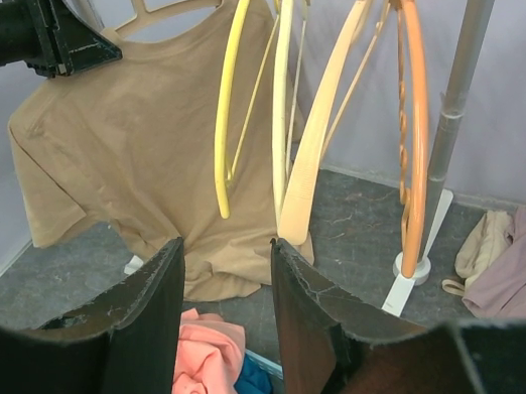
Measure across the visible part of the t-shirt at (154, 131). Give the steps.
True size: about 40.3 cm
Edges: (129, 249), (182, 1)
Apparent size = sqrt((182 - 129)^2 + (249 - 1)^2) = 254 px
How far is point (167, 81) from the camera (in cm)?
55.6
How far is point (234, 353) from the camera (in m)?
0.514
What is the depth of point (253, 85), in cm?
63.4
